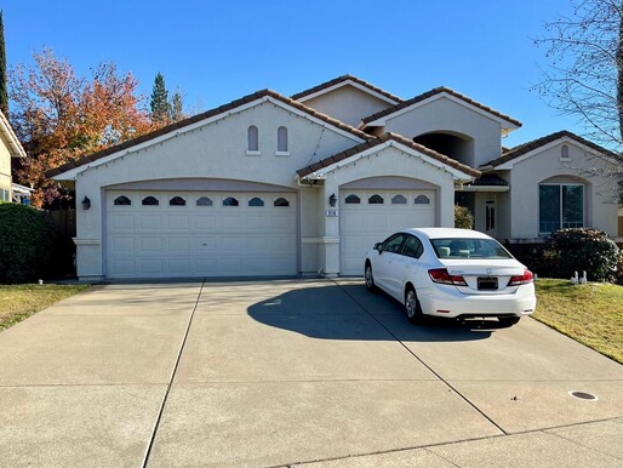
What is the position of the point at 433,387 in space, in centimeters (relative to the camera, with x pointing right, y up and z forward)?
(136, -171, 617)

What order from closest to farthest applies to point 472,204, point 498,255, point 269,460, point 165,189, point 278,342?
point 269,460
point 278,342
point 498,255
point 165,189
point 472,204

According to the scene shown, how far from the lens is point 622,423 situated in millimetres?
5301

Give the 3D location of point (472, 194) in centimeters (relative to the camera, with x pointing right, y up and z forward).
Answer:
(562, 137, 1952)

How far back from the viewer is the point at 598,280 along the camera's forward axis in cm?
1395

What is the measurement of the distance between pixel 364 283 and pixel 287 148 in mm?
4454

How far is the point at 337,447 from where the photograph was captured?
4.52m

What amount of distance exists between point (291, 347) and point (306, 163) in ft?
27.8

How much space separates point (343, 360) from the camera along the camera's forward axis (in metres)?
7.05

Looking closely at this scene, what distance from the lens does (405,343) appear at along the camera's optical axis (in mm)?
7956

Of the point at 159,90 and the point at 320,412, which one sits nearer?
the point at 320,412

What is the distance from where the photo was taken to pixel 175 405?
5344 mm

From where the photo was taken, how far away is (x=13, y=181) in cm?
3213

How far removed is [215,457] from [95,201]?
11481 mm

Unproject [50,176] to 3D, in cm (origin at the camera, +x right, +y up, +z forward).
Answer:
(-645, 142, 1419)

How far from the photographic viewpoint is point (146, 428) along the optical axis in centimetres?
479

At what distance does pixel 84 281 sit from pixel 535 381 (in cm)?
1121

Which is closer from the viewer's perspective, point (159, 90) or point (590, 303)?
point (590, 303)

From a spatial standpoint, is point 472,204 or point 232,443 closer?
point 232,443

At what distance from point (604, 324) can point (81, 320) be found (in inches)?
339

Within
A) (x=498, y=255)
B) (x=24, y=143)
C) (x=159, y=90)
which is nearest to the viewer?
(x=498, y=255)

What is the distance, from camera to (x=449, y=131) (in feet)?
65.2

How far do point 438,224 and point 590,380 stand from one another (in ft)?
27.9
